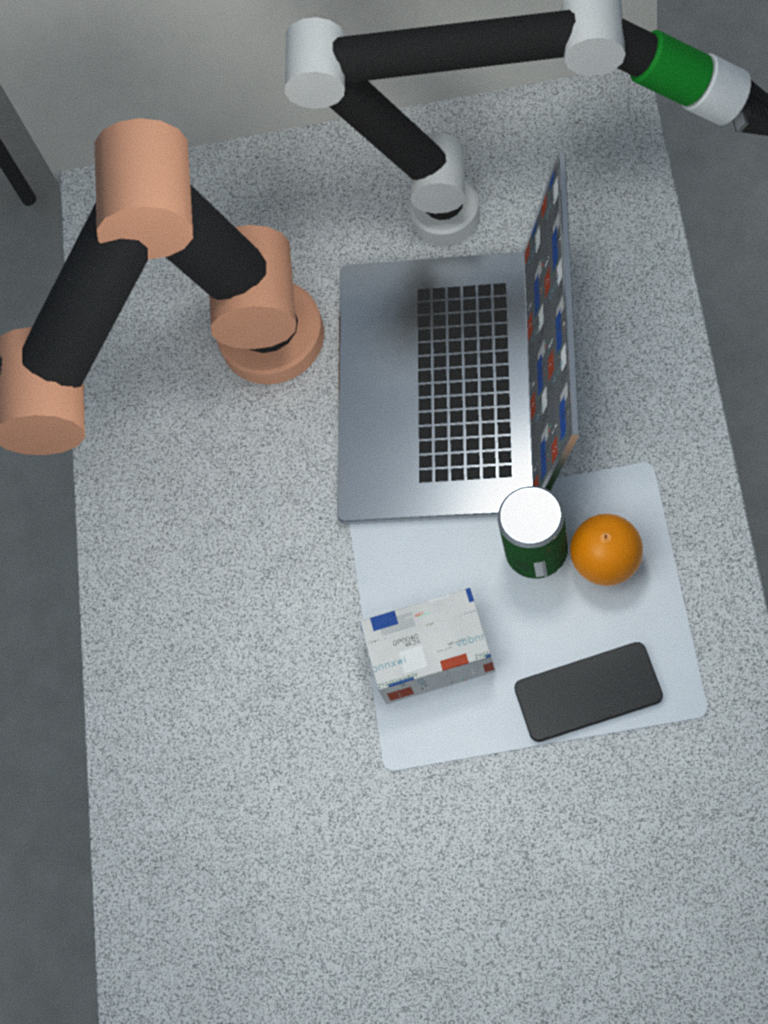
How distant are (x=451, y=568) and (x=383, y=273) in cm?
40.4

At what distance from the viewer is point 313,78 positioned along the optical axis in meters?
1.81

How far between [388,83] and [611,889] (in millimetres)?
1057

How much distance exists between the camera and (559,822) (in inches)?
71.88

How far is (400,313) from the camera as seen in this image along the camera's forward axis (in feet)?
6.82

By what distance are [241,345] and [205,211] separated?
22.1cm

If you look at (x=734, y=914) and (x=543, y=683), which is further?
(x=543, y=683)

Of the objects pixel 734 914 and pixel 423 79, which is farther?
pixel 423 79

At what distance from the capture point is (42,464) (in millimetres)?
2909

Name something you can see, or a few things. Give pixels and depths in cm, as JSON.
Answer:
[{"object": "box", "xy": [427, 646], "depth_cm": 185.7}, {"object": "phone", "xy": [588, 692], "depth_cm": 186.5}]

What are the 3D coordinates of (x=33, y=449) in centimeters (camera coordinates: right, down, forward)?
(-39.8, -7.1, 189.2)

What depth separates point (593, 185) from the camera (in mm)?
2123

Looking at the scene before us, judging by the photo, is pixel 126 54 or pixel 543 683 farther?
pixel 126 54

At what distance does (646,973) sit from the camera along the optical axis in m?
1.75

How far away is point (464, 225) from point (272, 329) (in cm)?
29.7

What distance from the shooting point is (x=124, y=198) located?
172.3 centimetres

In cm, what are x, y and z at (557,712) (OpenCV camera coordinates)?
(19.4, 22.4, 186.1)

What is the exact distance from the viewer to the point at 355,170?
218.4cm
